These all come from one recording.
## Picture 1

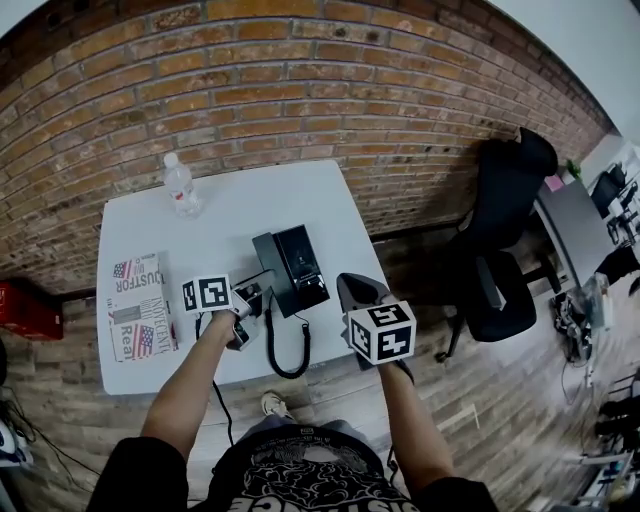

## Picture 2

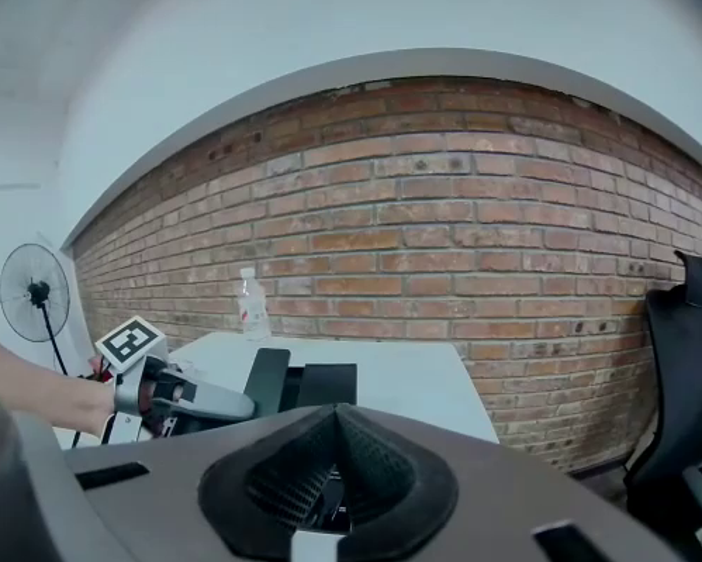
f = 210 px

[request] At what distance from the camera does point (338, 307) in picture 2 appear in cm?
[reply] Close to 58.4 centimeters.
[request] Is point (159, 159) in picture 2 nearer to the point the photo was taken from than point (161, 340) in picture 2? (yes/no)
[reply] no
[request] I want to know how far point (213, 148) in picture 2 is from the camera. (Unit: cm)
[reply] I'd estimate 60.1 centimeters.
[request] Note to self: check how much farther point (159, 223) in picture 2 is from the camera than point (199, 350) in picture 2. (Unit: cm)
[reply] Approximately 16.6 centimeters.
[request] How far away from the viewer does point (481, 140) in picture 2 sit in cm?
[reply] Somewhere near 44.8 centimeters.
